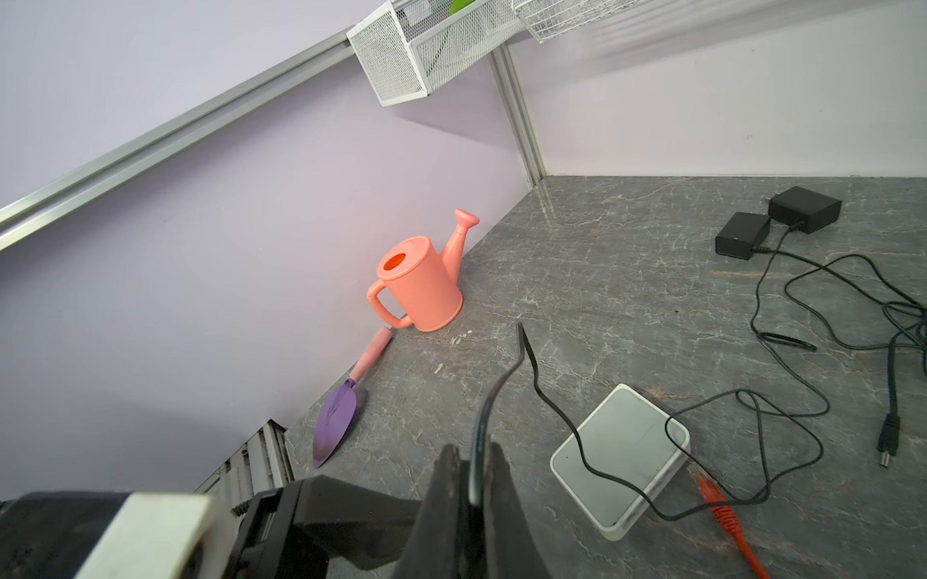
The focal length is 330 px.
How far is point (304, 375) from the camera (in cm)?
57.0
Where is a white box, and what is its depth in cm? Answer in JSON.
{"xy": [620, 446], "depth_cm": 28.0}
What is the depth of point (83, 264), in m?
0.39
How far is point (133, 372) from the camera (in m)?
0.43
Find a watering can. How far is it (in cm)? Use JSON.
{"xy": [421, 284], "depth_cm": 49.1}
